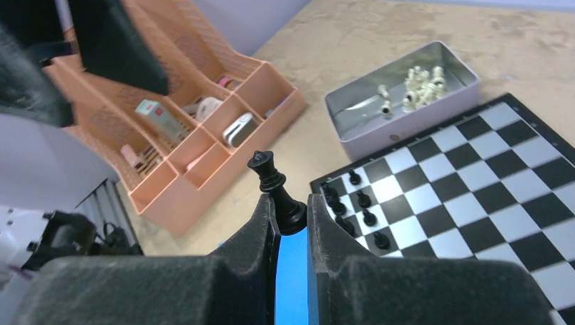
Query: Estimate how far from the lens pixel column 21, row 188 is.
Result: 65.6cm
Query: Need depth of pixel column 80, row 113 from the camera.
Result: 64.5cm
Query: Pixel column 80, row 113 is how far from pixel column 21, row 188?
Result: 20.3cm
